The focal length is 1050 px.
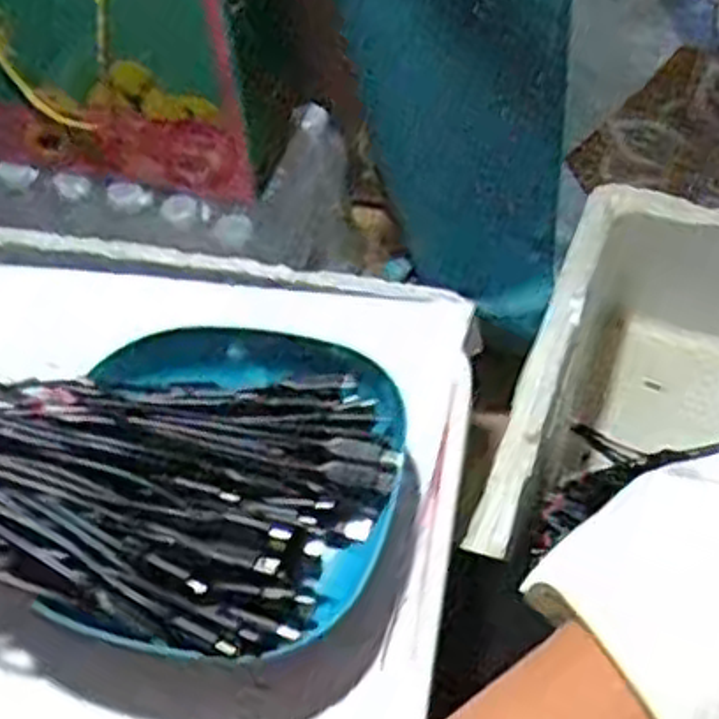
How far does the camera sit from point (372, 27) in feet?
2.562

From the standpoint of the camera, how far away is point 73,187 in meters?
0.985

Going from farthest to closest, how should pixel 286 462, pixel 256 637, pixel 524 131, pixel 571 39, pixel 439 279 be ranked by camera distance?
pixel 439 279 → pixel 524 131 → pixel 571 39 → pixel 286 462 → pixel 256 637

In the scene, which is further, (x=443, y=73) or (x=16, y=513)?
(x=443, y=73)

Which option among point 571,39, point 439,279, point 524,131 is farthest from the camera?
point 439,279

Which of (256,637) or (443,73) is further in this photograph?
(443,73)

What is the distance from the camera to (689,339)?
3.000 feet

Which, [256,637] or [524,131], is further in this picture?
[524,131]

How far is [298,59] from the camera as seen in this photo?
3.255 feet

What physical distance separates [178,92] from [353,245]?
1.194 ft

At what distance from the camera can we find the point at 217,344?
451 millimetres

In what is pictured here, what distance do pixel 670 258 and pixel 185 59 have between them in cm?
43.1

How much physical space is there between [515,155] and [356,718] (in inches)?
22.42

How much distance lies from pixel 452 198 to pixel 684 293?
8.62 inches

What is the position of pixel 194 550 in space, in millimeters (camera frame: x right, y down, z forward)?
(-57, 66, 378)

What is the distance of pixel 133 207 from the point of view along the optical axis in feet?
3.228

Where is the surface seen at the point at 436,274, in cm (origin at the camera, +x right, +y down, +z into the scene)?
(7.1, -7.9, 95.8)

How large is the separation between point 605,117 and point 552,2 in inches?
4.73

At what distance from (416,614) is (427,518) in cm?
4.2

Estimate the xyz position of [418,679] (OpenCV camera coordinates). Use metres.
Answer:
(0.021, 0.111, 0.369)

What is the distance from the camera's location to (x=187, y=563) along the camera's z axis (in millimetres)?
375

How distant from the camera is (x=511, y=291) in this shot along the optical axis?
93.9 cm

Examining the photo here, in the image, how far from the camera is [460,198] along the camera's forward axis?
2.921ft
